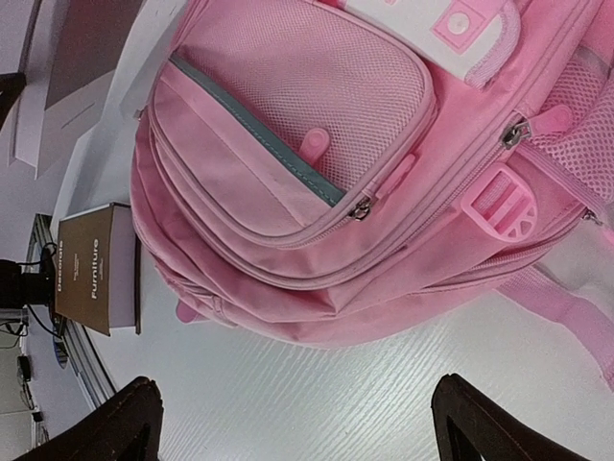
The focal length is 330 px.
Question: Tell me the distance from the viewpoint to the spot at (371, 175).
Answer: 0.161 metres.

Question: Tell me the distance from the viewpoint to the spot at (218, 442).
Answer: 0.279 metres.

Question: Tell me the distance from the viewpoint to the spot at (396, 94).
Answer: 0.152 metres.

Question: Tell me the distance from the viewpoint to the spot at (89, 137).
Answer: 0.517 metres.

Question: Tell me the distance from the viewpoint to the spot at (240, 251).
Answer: 0.210 metres.

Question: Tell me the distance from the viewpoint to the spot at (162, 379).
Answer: 0.329 metres.

